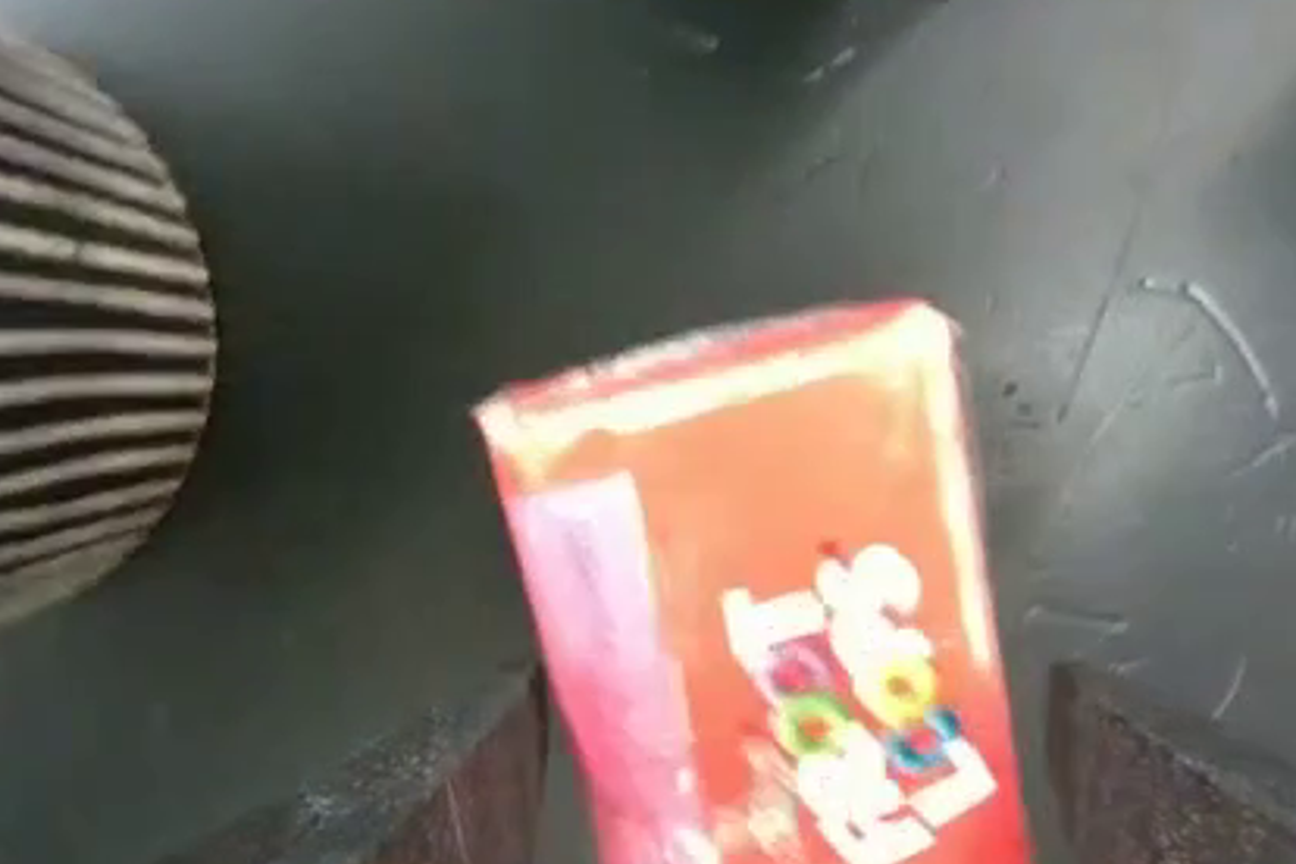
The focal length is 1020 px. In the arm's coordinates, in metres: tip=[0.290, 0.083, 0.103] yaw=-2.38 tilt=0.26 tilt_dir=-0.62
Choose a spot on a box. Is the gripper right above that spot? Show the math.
Box: pixel (777, 671)
Spot straight below the gripper: (800, 699)
Error right in the image ≈ -0.003 m
Error up in the image ≈ 0.003 m
Image right, in the arm's axes = (cos(yaw), sin(yaw)) = (cos(-2.38), sin(-2.38)) = (-0.724, -0.690)
Image up, in the arm's axes = (-sin(yaw), cos(yaw)) = (0.690, -0.724)
Move = error right × image right + error up × image up = -0.003 × (-0.724, -0.690) + 0.003 × (0.690, -0.724) = (0.004, 0.000) m
Target = tip + move = (0.290, 0.083) + (0.004, 0.000) = (0.294, 0.083) m
Distance to move = √(0.004² + 0.000²) = 0.004 m
Lined up (within 0.02 m)? 0.004 < 0.02, so yes
